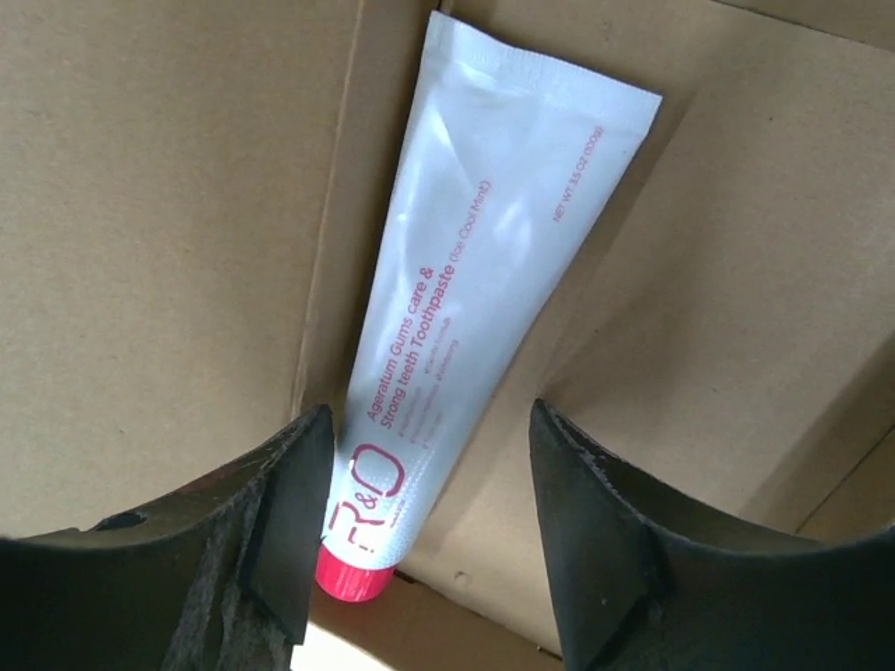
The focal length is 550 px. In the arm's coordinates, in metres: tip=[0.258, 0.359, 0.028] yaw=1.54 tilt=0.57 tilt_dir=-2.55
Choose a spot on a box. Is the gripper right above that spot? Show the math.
Box: pixel (200, 153)
Spot straight below the gripper: (433, 414)
Gap right in the picture: about -0.076 m
Gap up in the picture: about 0.064 m
Picture right, in the arm's axes = (cos(yaw), sin(yaw)) = (cos(1.54), sin(1.54)) = (0.031, 1.000)
Picture up, in the arm's axes = (-sin(yaw), cos(yaw)) = (-1.000, 0.031)
Move = gap right * picture right + gap up * picture up = -0.076 * (0.031, 1.000) + 0.064 * (-1.000, 0.031) = (-0.066, -0.074) m
Target = tip + move = (0.258, 0.359) + (-0.066, -0.074) = (0.192, 0.285) m
Length of the move = sqrt((-0.066)^2 + (-0.074)^2) = 0.099 m
Lined up (within 0.02 m)? 0.099 >= 0.02, so no
